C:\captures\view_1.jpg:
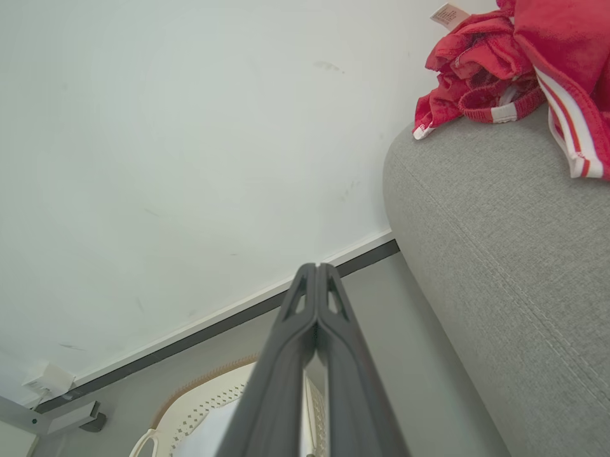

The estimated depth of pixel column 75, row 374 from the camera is 34.7 in.
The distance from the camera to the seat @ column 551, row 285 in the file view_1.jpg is 7.3 in.
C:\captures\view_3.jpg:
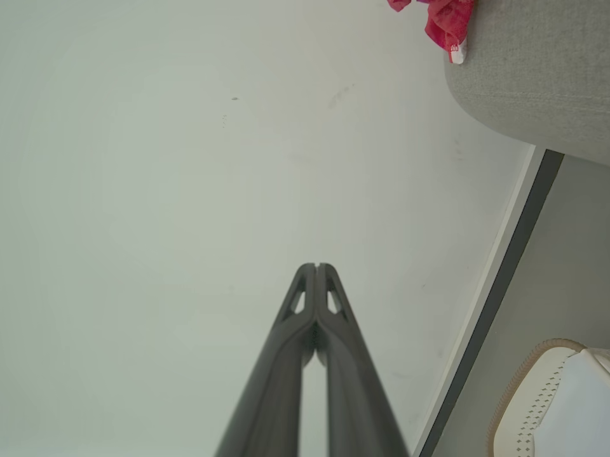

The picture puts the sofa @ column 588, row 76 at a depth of 7.0 in.
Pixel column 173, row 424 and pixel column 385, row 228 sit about 30.2 in from each other.
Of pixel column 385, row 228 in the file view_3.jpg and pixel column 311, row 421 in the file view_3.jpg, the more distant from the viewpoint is pixel column 311, row 421 in the file view_3.jpg.
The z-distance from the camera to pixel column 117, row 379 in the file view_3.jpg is 28.9 in.
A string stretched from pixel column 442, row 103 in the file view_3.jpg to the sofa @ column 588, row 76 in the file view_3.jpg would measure 14.4 in.
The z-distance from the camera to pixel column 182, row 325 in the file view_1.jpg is 32.0 in.
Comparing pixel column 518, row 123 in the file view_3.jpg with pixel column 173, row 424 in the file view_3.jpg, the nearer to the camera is pixel column 518, row 123 in the file view_3.jpg.
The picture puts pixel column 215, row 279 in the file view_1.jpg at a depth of 29.3 in.
